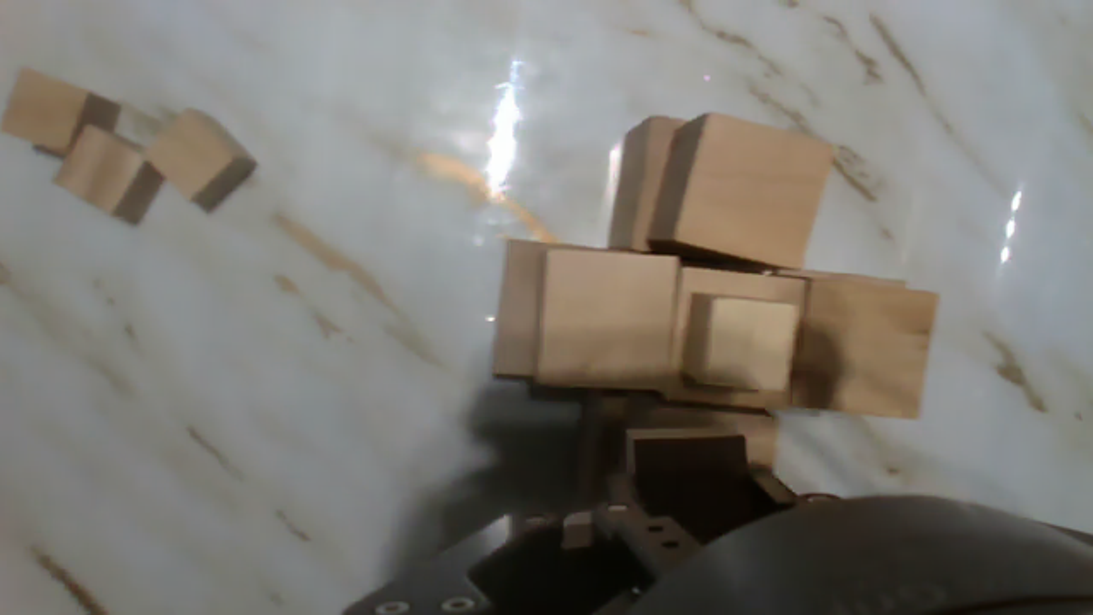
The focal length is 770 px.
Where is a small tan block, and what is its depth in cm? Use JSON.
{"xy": [55, 108], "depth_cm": 33.4}
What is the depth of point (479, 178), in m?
0.382
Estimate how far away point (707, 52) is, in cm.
38.6
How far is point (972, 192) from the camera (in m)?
0.403
